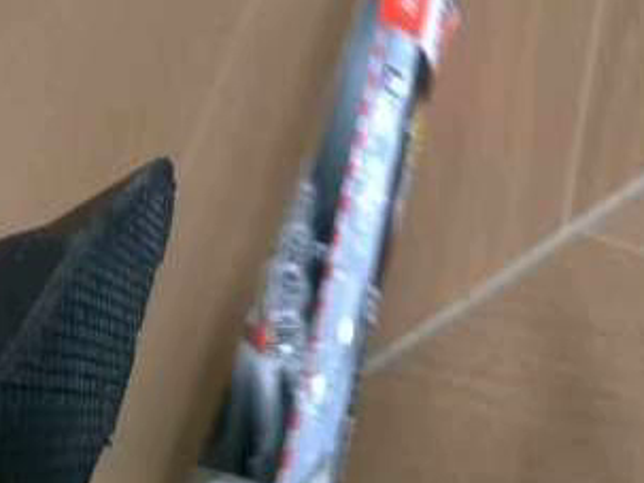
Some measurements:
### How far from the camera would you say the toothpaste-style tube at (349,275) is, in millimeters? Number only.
204

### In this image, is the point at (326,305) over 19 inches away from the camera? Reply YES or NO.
NO.

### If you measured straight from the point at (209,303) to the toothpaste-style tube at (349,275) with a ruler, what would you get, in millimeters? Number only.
62

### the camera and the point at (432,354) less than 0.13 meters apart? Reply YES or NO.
NO.

